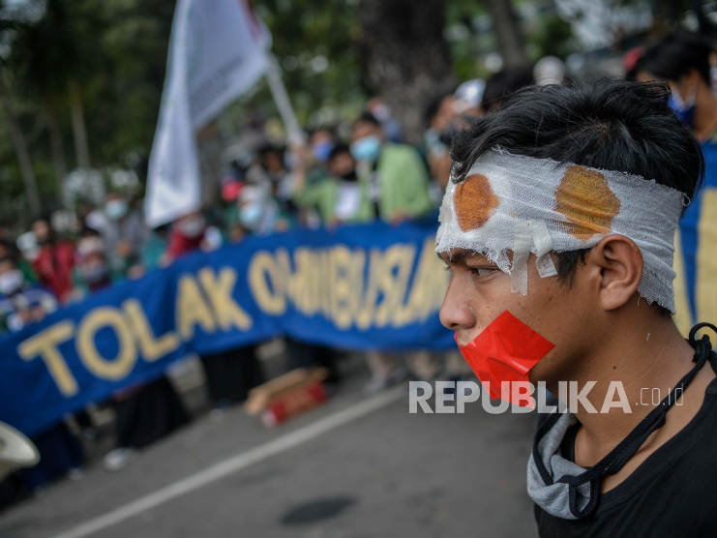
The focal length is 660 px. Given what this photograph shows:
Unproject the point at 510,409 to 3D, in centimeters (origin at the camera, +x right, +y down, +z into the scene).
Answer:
(117, 109, 512)

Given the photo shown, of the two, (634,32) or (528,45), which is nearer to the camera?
(634,32)

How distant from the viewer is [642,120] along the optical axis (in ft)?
4.07

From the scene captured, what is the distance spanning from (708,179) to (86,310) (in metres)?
5.33

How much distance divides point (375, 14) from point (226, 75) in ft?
10.8

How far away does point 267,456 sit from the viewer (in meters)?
5.53

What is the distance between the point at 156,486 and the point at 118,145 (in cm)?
1335

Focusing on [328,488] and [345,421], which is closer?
[328,488]

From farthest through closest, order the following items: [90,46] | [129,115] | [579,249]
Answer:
[129,115]
[90,46]
[579,249]

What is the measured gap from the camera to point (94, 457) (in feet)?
22.0

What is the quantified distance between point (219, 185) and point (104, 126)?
3171 mm

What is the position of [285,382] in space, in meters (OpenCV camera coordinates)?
(-0.71, 1.11, 6.45)

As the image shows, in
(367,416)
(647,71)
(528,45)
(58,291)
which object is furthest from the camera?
(528,45)

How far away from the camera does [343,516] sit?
4281 millimetres

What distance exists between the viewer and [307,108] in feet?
76.4

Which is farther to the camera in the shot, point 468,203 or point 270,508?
point 270,508

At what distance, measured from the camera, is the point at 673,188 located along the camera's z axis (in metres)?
1.25

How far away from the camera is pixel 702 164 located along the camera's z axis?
1.31 meters

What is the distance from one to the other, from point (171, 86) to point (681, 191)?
18.9 feet

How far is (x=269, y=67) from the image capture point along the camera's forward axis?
264 inches

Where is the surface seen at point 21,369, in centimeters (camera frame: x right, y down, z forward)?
(-306, 91, 600)

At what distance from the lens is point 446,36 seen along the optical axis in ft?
30.6

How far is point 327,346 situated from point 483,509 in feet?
10.5
